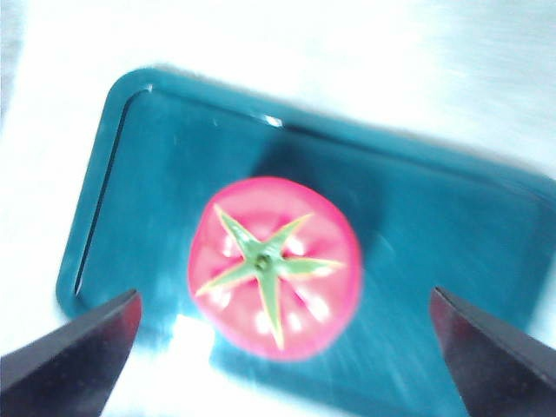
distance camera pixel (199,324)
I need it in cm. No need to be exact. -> 22 centimeters
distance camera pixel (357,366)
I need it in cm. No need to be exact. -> 22 centimeters
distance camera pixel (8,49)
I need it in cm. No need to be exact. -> 23 centimeters
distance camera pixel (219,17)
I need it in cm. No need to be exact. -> 22 centimeters
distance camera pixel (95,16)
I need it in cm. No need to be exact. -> 23 centimeters
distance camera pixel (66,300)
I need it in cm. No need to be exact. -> 23 centimeters
